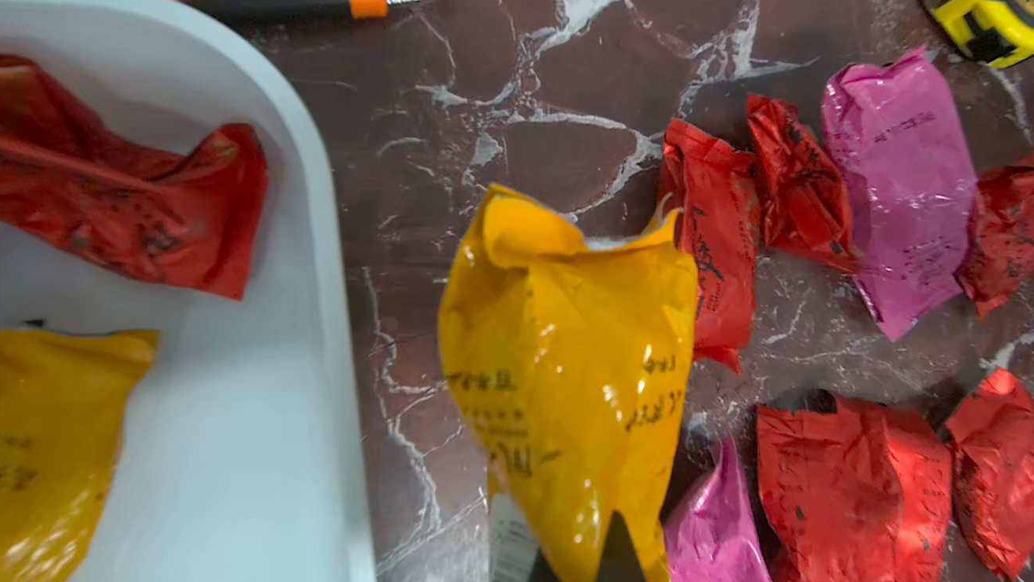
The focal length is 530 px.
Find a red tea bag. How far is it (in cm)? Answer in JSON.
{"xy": [707, 173], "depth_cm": 23.2}
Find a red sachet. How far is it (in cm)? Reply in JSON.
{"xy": [1002, 442], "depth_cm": 26.3}
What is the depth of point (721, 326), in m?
0.212
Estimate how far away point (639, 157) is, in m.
0.237
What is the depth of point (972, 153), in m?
0.315
